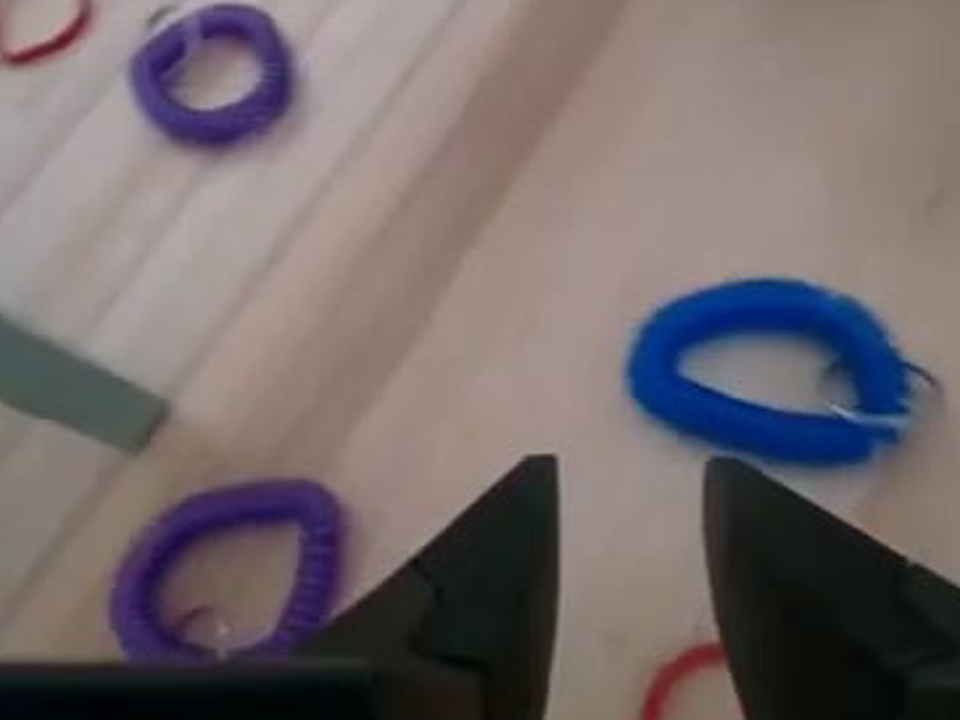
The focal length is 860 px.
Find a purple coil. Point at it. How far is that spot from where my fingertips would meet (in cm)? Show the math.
Where the fingertips would meet: at (637, 502), depth: about 11.0 cm
Purple coil: at (201, 125), depth: about 24.3 cm
Forward = object depth - fingertip depth = 24.3 - 11.0 = 13.3 cm
Right of the fingertips: about -11.2 cm
Down from the fingertips: about -8.4 cm
Total distance = sqrt(forward^2 + right^2 + down^2) = sqrt(13.3^2 + (-11.2)^2 + (-8.4)^2) = 19.3 cm
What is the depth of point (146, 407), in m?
0.206
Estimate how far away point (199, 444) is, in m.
0.207
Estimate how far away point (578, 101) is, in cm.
23.0
